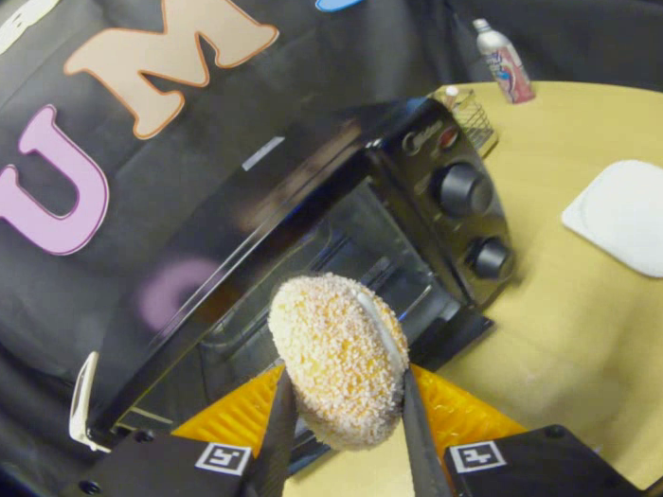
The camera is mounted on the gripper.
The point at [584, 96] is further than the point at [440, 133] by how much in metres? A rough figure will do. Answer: 0.21
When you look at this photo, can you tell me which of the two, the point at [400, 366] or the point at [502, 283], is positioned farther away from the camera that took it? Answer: point at [502, 283]
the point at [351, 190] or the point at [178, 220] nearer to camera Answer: point at [351, 190]
